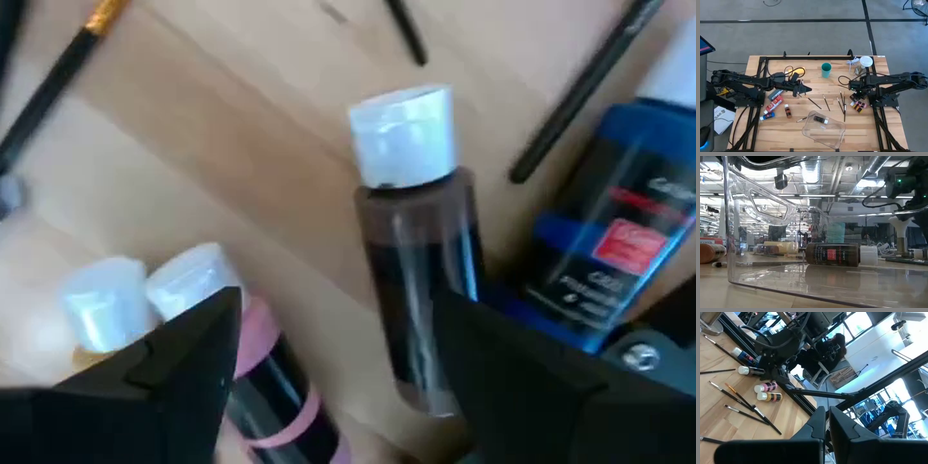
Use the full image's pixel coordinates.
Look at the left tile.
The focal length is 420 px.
**Looking down the gripper's axis, how far ahead of the tips is the blue tube @ (609, 220) in cm? Use a full sentence.**
Along the gripper's pointing direction, the blue tube @ (609, 220) lies ahead of the fingertips by 1.3cm.

**Give me the range from the camera to the brown bottle @ (415, 258). Give it in cm. Use a full sentence.**
The estimated depth of the brown bottle @ (415, 258) from the camera is 11.6cm.

**Relative to the gripper, is the blue tube @ (609, 220) on the left? (yes/no)**
no

**Tell me if the tool tip is pointed at the brown bottle @ (415, 258) with no more than 3.9cm of miss. (yes/no)**
yes

